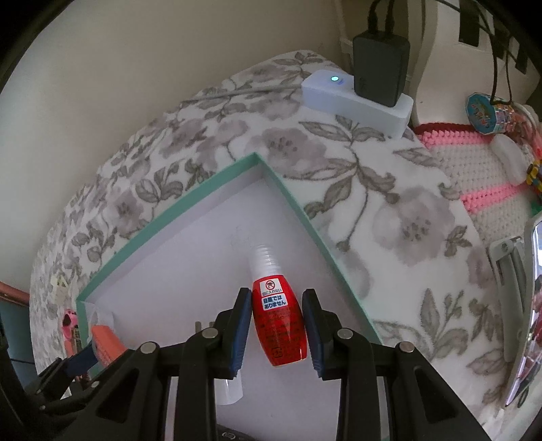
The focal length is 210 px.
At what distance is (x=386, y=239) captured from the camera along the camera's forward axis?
0.136 metres

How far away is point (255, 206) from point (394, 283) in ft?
0.401

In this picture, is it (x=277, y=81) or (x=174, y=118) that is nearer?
(x=277, y=81)

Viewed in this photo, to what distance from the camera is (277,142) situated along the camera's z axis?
0.189m

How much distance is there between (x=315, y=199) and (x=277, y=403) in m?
0.158

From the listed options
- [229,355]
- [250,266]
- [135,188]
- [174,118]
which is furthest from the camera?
[174,118]

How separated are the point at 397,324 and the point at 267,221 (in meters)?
0.123

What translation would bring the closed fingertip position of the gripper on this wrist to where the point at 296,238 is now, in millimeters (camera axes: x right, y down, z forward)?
(15, -36, 21)

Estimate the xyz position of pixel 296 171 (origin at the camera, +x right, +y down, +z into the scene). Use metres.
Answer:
(0.019, -0.058, 0.173)

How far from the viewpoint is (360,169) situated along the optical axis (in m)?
0.159

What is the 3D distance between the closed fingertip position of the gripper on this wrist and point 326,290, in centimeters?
3.3

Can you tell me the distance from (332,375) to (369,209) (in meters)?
0.122

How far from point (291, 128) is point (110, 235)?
0.269 metres

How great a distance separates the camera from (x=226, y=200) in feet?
0.580

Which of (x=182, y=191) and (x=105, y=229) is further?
(x=105, y=229)

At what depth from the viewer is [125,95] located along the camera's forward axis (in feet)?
0.826

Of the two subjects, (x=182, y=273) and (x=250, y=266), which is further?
(x=182, y=273)

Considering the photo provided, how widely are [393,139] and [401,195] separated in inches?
2.54

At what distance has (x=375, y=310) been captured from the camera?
4.84 inches

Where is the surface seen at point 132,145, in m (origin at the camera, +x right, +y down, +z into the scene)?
(-0.261, -0.172, 0.289)

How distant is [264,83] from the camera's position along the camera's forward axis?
0.783 ft

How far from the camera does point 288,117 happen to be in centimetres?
19.9

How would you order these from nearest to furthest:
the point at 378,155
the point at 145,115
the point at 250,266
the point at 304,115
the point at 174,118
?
the point at 250,266 < the point at 378,155 < the point at 304,115 < the point at 174,118 < the point at 145,115

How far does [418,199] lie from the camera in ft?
0.450

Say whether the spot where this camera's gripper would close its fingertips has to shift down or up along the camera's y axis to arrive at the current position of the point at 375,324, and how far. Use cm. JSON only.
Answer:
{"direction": "down", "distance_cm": 2.1}

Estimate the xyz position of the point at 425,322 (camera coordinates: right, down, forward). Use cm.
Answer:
(10.5, 5.8, 10.9)

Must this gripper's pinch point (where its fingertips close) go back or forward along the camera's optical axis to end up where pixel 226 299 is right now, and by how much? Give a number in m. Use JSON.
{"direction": "forward", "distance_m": 0.021}
